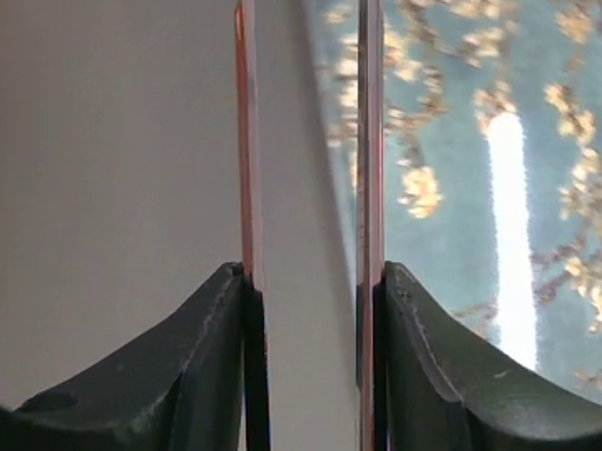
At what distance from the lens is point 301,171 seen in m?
0.328

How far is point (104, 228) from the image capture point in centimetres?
32.4

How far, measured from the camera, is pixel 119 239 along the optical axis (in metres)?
0.326

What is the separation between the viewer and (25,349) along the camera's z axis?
33.1cm

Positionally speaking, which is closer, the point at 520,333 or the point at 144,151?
the point at 144,151

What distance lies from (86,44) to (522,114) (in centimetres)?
21.8

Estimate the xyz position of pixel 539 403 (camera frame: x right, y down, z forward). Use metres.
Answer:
(0.027, 0.020, 0.073)

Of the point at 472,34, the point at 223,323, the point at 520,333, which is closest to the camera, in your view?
the point at 223,323

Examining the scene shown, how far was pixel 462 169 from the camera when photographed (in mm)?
331

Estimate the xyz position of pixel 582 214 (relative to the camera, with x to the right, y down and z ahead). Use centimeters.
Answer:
(14.8, -0.6, 34.0)

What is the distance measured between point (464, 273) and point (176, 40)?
0.187m

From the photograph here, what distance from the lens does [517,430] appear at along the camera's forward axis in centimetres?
5.8

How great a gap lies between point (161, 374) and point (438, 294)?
272 millimetres

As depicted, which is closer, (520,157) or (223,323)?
(223,323)

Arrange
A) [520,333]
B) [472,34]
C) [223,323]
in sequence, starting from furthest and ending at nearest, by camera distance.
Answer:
[520,333] > [472,34] > [223,323]

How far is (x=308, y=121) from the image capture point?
324mm

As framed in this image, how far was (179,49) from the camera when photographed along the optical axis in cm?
31.3

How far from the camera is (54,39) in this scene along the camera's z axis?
0.308 metres

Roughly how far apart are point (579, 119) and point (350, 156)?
12.0cm

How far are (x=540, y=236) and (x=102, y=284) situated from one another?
0.226 meters

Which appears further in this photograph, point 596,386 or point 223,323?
point 596,386

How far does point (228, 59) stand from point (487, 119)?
13.3 centimetres

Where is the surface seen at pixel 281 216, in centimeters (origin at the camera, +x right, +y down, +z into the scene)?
(-1.0, -0.5, 33.1)
